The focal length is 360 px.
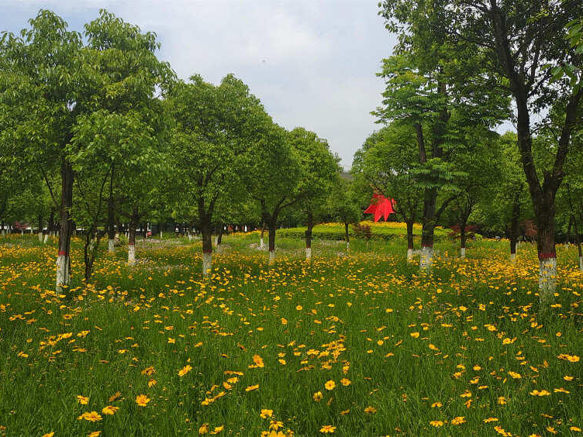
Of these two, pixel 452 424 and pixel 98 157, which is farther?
pixel 98 157

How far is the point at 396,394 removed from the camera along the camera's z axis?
4.18 meters

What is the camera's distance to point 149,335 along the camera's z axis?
6.11 metres

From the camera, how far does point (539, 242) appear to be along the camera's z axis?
27.7ft

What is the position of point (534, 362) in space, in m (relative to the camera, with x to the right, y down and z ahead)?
(3.34, 1.98, 4.93)

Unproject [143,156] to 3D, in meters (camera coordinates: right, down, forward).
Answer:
(-3.36, -1.41, 8.12)

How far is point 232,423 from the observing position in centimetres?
356

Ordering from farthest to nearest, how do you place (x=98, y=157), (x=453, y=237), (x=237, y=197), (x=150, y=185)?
(x=453, y=237) > (x=237, y=197) > (x=150, y=185) > (x=98, y=157)

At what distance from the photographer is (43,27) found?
30.2 ft

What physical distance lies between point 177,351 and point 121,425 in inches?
78.8

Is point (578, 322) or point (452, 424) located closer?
point (452, 424)

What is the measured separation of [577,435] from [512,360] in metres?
1.69

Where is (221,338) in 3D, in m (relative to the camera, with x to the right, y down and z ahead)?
(-1.13, 1.93, 5.78)

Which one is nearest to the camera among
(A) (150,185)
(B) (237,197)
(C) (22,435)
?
(C) (22,435)

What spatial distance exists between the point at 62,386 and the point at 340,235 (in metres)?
36.8

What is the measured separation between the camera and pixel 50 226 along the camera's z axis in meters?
33.2

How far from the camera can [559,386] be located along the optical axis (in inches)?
166

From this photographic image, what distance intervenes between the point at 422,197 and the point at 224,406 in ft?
51.7

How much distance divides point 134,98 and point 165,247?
22408mm

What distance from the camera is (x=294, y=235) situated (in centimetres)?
4419

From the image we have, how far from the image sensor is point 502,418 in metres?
3.68

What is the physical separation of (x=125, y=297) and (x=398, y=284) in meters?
7.50
